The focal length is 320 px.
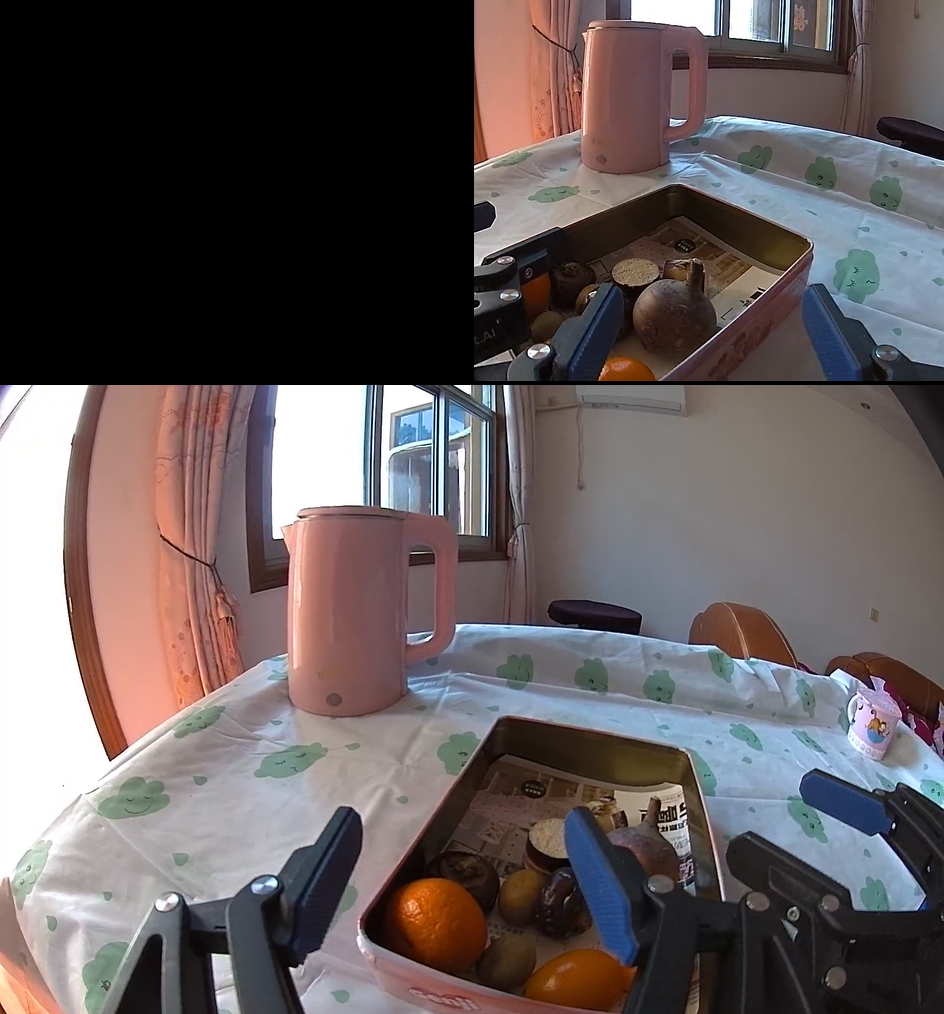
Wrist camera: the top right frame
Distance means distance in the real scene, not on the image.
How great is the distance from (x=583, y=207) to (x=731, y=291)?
0.204 m

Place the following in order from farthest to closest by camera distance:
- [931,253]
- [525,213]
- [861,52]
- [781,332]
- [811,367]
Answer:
[861,52] → [525,213] → [931,253] → [781,332] → [811,367]

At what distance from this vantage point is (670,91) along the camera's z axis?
43.6cm

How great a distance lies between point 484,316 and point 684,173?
0.361 m

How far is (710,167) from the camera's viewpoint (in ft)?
1.437

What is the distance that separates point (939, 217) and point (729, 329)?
332 millimetres

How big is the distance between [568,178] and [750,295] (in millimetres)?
310

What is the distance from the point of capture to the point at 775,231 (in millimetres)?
238

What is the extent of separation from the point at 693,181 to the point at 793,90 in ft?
5.219

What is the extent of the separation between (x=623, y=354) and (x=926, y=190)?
0.390 metres

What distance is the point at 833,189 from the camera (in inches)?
15.57

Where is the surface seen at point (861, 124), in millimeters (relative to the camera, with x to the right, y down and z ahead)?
(1147, -511, 2154)

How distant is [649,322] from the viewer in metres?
0.160

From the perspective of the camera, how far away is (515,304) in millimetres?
86

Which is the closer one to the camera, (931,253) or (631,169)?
(931,253)

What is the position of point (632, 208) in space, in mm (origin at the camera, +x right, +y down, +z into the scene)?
(-66, 15, 270)

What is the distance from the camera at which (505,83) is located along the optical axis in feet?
2.761

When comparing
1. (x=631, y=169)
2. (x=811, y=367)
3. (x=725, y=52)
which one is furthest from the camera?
(x=725, y=52)

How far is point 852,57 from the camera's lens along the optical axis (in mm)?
2009

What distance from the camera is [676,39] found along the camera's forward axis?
38.9cm

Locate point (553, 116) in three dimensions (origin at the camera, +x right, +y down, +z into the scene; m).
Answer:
(-0.492, -0.240, 0.901)

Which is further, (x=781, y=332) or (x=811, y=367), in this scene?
(x=781, y=332)

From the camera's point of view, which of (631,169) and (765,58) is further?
(765,58)
